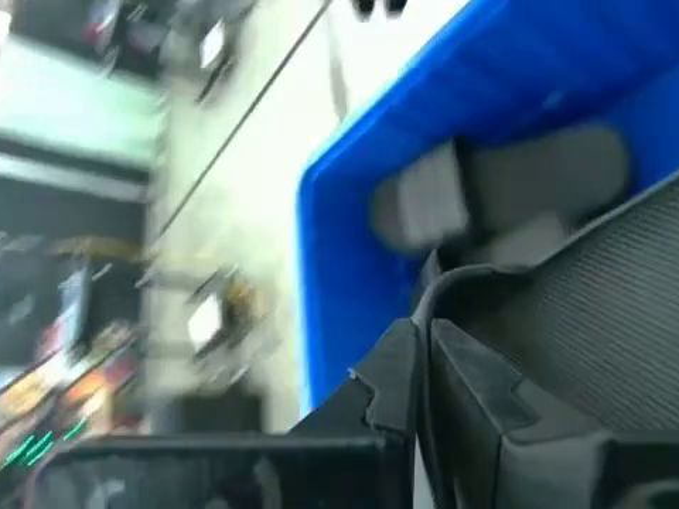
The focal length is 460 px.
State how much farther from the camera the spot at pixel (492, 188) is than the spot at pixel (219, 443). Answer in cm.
42.3 cm
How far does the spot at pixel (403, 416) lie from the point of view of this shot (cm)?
6.2 cm
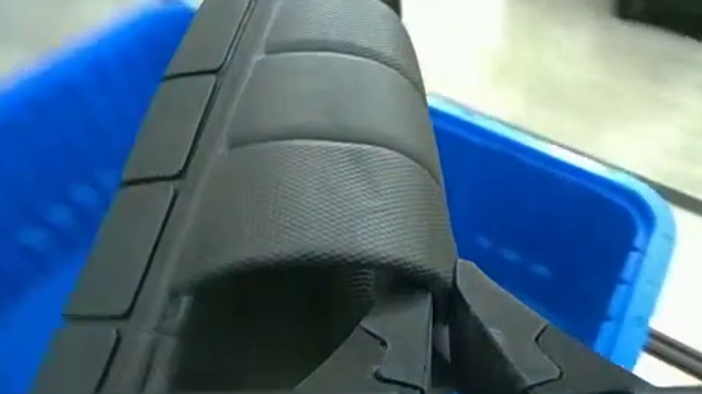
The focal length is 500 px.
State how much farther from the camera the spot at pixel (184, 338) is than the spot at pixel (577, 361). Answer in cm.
3.1 cm
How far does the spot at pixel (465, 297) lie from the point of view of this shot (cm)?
8.6 cm
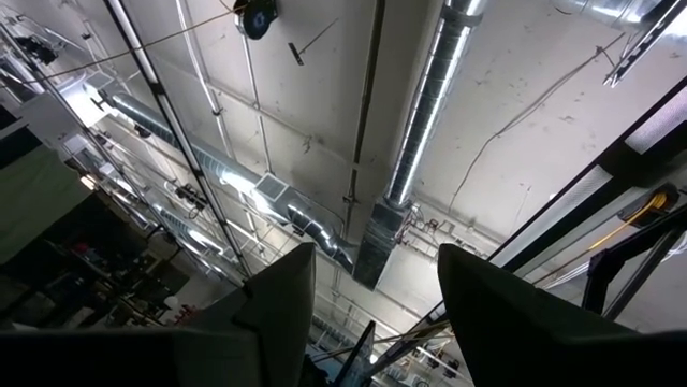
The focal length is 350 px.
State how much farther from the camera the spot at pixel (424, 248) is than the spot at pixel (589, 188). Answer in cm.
218.2 cm
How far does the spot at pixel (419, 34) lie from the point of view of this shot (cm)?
201.4 cm
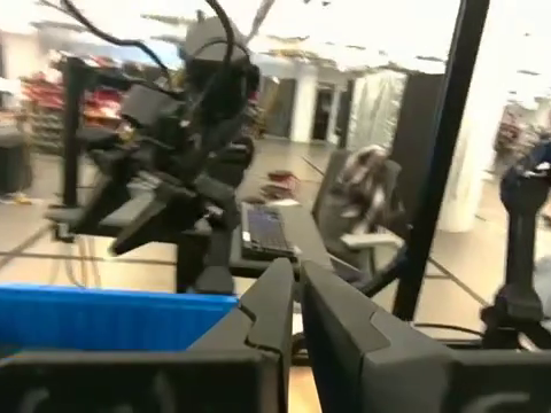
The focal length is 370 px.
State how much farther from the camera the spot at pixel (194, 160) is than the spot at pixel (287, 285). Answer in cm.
25.6 cm
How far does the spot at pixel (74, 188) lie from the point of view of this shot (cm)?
102.2 cm
